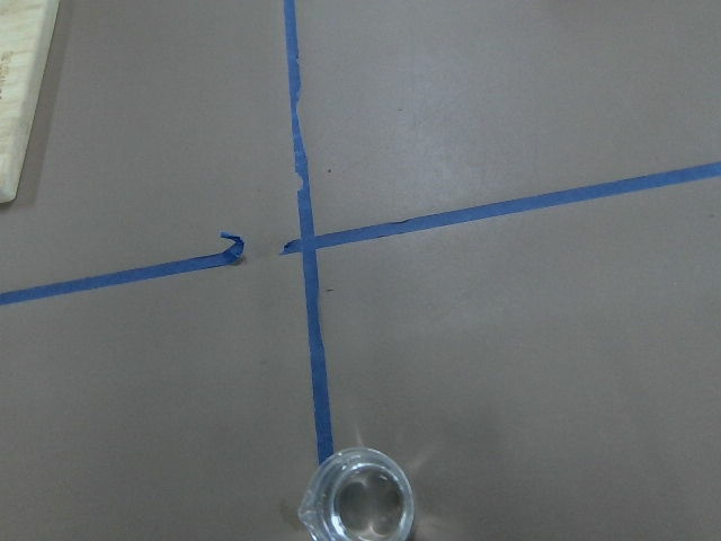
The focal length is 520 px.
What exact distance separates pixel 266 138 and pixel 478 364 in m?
0.239

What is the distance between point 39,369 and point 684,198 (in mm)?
452

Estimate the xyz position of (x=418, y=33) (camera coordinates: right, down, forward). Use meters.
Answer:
(0.047, -0.197, 0.435)

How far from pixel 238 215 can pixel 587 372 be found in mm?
260

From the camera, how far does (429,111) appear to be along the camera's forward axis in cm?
40.2

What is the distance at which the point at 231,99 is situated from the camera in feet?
1.430

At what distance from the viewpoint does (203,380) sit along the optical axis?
13.39 inches

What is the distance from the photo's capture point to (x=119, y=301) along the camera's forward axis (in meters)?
0.373

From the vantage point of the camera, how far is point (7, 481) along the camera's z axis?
332mm

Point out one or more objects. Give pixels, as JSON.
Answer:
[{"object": "clear glass cup", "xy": [357, 503]}]

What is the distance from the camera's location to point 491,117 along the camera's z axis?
39.1cm

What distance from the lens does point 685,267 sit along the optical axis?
32.5 cm

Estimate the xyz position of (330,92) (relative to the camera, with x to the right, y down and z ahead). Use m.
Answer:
(-0.025, -0.143, 0.423)

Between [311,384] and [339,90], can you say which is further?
[339,90]

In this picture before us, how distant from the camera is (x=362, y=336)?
0.337 m

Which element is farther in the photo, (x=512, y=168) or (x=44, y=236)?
(x=44, y=236)

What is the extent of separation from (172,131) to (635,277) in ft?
1.196

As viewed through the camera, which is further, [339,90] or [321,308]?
[339,90]
